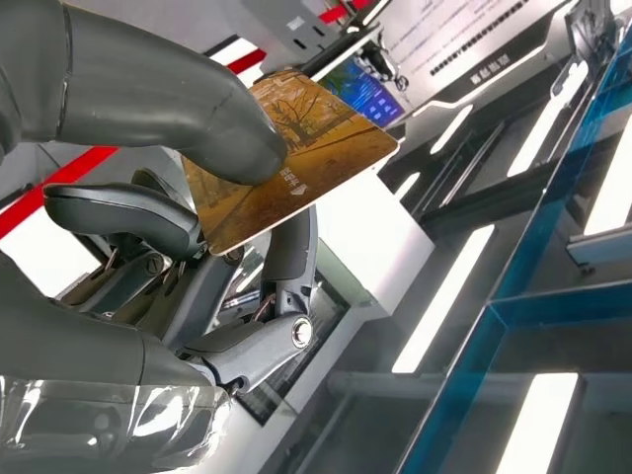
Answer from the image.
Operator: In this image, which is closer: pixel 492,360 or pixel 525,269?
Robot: Pixel 492,360
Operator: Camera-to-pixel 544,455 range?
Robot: 1.63 m
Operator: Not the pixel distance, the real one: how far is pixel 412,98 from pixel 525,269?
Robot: 6.64 m
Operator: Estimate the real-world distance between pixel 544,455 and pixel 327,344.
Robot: 2.35 m
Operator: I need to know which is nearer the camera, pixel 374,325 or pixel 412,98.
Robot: Pixel 374,325
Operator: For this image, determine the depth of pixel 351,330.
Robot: 4.02 m
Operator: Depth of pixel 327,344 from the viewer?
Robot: 3.85 m
